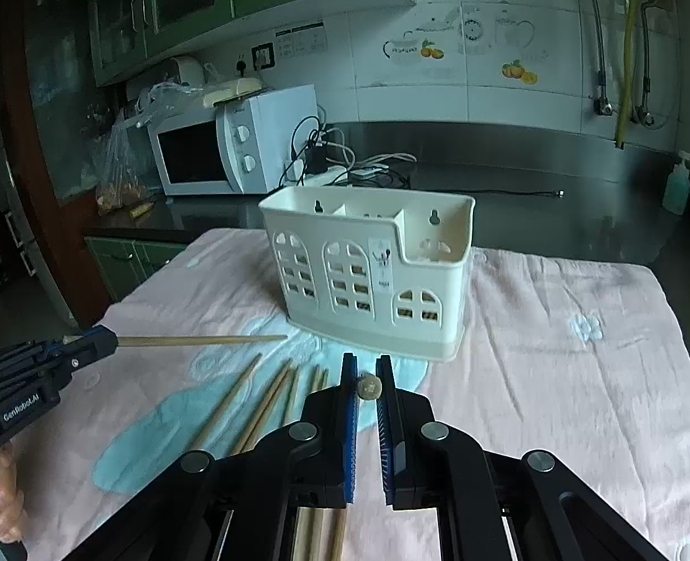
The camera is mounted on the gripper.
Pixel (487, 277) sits 412 mm from the camera.
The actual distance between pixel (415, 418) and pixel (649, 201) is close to 962 mm.
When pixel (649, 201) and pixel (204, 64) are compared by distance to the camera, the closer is pixel (649, 201).
